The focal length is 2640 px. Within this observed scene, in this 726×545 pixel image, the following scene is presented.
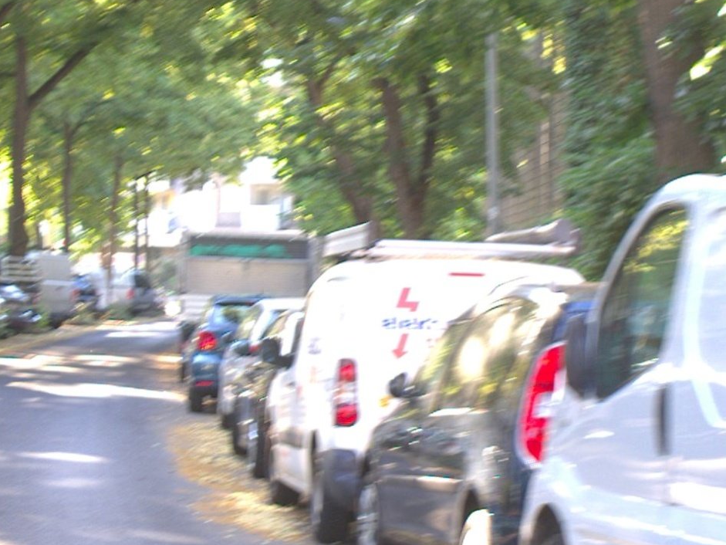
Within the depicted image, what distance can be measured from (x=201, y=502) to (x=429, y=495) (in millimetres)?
6918

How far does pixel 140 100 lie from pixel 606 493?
204 feet

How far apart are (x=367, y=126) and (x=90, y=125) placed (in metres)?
22.2

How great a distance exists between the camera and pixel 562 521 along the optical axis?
9915mm

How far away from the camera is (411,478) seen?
45.6 ft

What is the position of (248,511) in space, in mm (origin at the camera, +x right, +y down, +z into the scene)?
(-834, 1730, 19247)

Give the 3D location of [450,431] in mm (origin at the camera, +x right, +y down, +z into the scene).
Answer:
(431, 778, 13028)

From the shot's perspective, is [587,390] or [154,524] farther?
[154,524]

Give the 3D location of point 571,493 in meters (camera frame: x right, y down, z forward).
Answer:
(0.77, 0.81, 9.80)

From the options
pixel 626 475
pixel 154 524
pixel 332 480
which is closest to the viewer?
pixel 626 475

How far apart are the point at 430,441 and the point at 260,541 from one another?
3.86 meters

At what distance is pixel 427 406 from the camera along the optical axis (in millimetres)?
13821

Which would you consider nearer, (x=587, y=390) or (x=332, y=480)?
(x=587, y=390)

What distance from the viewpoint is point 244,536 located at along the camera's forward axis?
17.3 metres

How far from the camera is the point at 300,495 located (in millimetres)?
18911

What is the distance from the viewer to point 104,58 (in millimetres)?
68259

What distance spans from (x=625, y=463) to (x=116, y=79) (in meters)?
62.6

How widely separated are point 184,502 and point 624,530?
10952 mm

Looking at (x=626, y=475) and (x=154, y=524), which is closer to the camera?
(x=626, y=475)

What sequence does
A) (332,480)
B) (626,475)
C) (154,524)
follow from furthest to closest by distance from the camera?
(154,524) → (332,480) → (626,475)

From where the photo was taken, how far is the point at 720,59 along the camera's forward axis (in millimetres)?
25035

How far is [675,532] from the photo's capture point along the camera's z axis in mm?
8693

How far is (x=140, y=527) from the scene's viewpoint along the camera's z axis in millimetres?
17759
